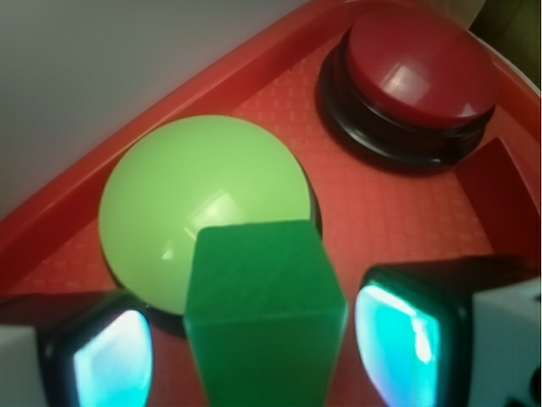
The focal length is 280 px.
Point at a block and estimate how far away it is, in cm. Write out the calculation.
Pixel: (263, 313)
Edge pixels: (185, 313), (347, 313)
Size in the image = 347 - 185 = 162 px
Real size: about 3.0 cm
Distance from the camera = focal length * real size / size in the image = 280 * 3.0 / 162 = 5.2 cm
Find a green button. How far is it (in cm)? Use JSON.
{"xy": [202, 203], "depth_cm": 9.0}
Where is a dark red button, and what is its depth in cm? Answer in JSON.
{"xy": [415, 72], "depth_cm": 11.4}
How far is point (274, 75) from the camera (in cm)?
15.4
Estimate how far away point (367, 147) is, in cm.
12.6
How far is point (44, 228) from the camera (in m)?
0.115
